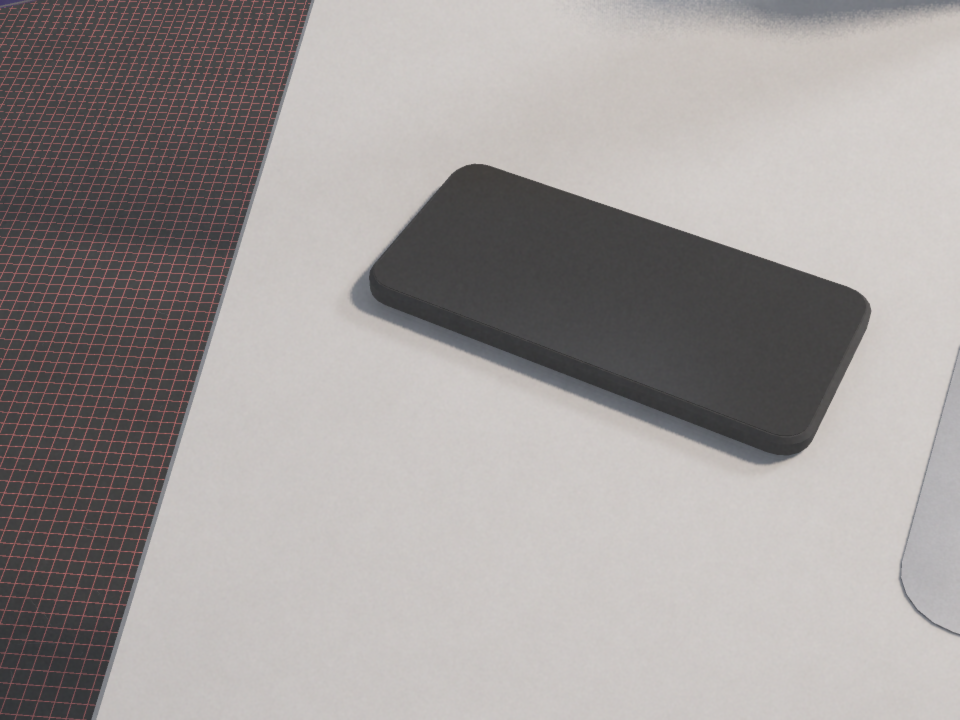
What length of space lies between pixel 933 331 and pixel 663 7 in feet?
0.66

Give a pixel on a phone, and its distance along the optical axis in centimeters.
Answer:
(627, 305), 44.6 centimeters

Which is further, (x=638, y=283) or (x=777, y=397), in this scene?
(x=638, y=283)

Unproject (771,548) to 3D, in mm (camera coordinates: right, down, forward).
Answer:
(82, 53, 391)

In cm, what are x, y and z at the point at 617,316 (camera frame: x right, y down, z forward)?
(4.4, -1.4, 44.3)

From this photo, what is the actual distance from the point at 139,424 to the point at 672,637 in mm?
910

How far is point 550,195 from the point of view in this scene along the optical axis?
48.3cm

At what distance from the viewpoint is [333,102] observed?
53.4 cm

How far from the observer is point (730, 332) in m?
0.44

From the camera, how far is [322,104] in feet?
1.75

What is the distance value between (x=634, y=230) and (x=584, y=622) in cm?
15.1

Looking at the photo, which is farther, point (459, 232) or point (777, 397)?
point (459, 232)

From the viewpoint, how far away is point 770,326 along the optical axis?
439mm

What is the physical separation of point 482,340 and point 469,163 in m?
0.09

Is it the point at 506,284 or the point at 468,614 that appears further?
the point at 506,284

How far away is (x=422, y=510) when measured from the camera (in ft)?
1.32

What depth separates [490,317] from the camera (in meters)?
0.44

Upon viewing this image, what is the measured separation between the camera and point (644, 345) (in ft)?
1.42
